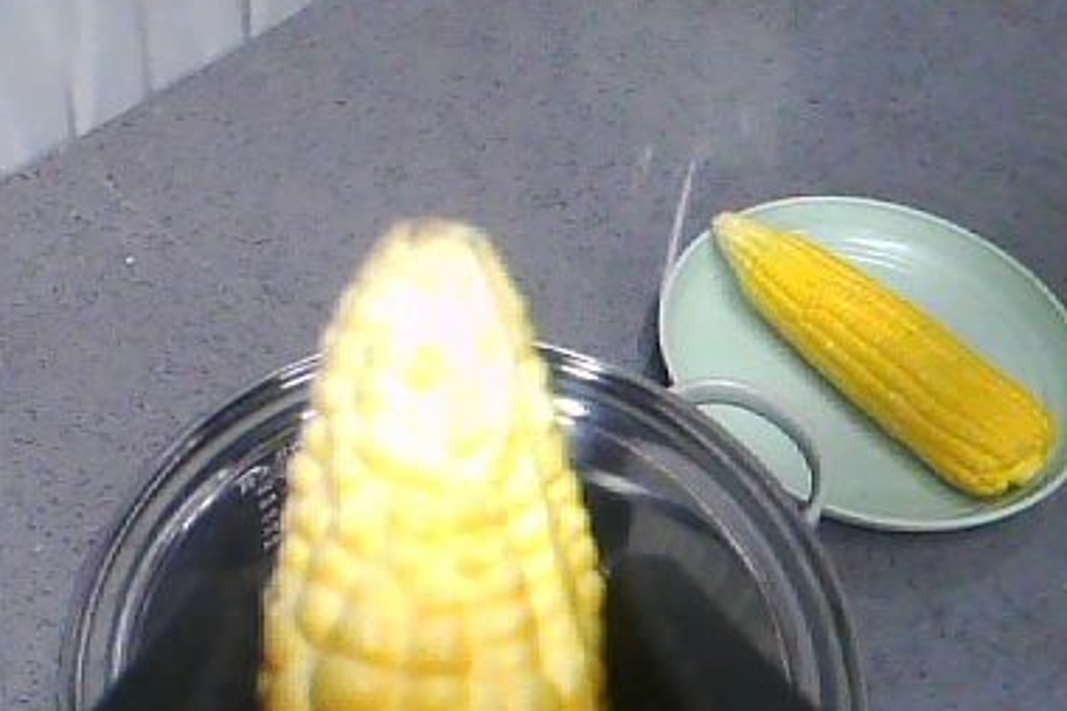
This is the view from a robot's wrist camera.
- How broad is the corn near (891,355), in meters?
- 0.050 meters
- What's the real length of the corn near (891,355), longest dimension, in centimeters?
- 17.9 centimeters
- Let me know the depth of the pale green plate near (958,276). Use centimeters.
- 68.4 centimeters
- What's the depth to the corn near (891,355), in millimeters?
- 612 millimeters
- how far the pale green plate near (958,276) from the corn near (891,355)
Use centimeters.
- 9.8 centimeters
